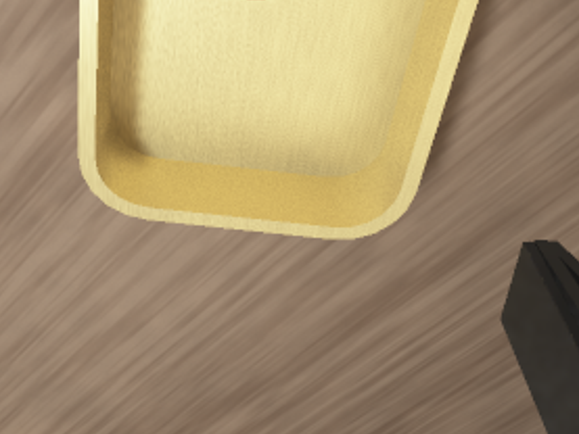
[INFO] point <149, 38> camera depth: 32.4 cm
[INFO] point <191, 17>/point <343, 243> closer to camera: point <191, 17>
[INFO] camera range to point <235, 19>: 32.0 cm
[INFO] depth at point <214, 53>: 33.0 cm
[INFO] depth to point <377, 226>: 34.6 cm
